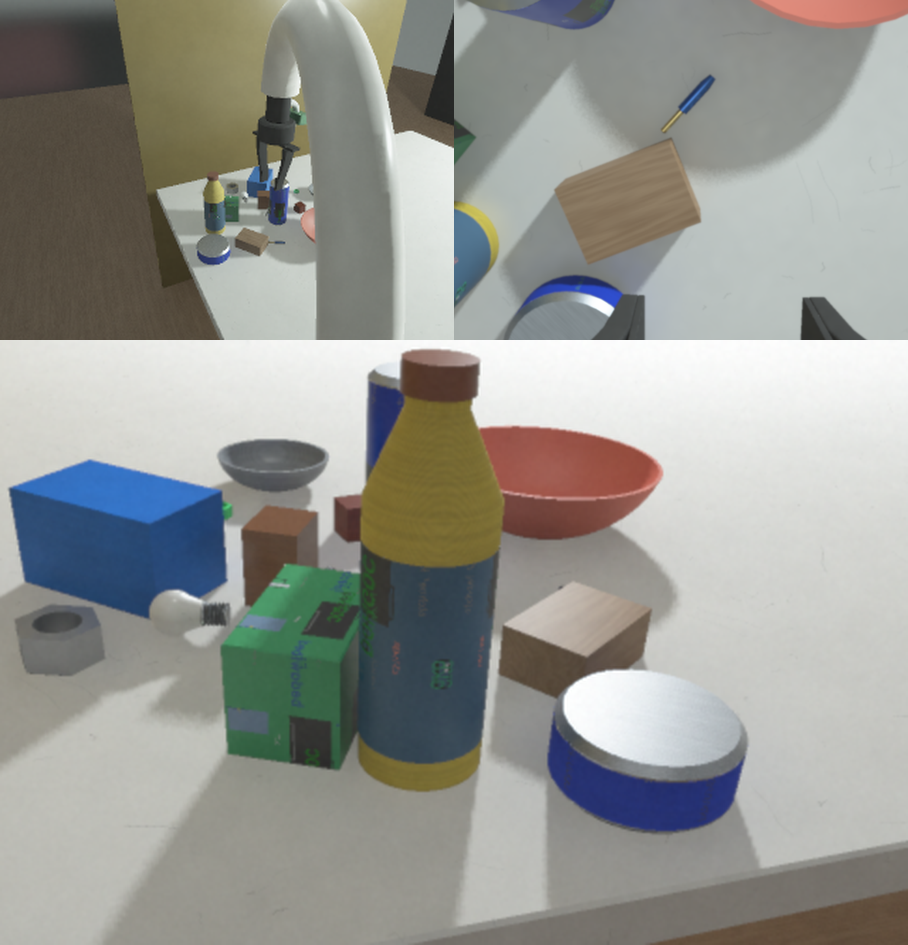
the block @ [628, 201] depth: 32 cm.
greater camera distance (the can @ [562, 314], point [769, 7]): The can @ [562, 314].
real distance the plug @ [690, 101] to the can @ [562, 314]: 15 cm.
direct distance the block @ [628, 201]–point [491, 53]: 13 cm.
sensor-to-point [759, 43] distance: 33 cm.
